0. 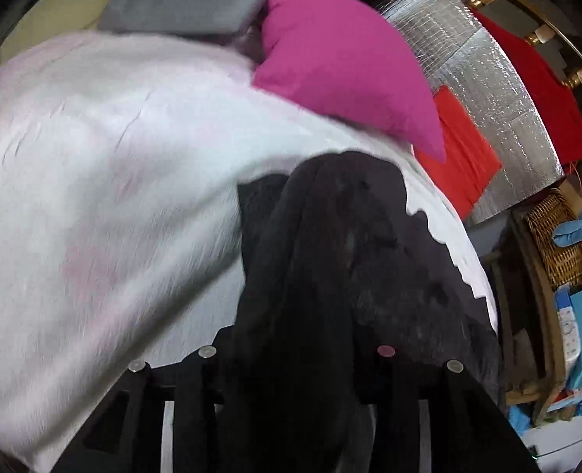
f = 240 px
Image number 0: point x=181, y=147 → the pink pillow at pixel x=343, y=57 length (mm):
247
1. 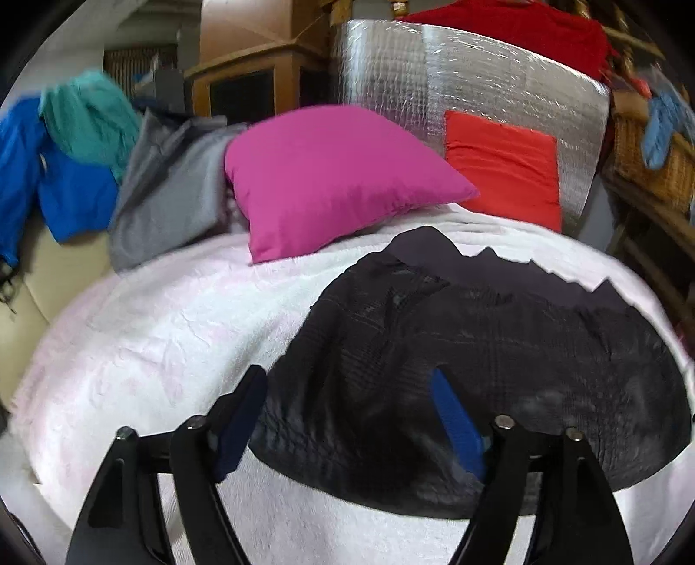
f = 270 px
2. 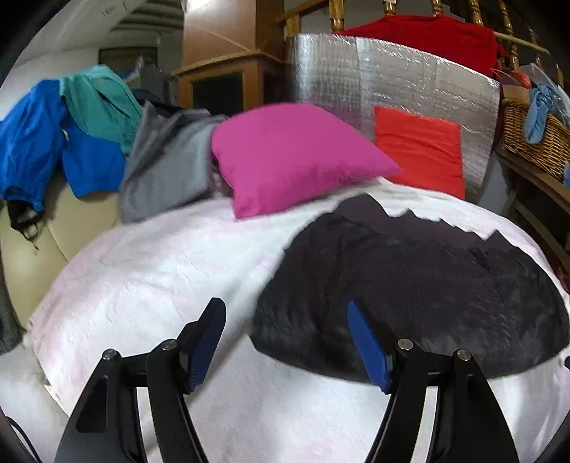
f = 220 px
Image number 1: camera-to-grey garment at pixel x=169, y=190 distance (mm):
426
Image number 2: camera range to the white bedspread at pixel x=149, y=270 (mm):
308
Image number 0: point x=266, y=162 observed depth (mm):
203
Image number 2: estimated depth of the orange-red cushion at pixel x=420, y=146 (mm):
650
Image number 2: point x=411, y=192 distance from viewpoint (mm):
538
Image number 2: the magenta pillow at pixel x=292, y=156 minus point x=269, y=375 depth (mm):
225
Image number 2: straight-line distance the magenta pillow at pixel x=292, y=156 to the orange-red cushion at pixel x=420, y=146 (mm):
585
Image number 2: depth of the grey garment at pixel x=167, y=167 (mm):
483
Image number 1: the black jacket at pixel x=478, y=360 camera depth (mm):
176
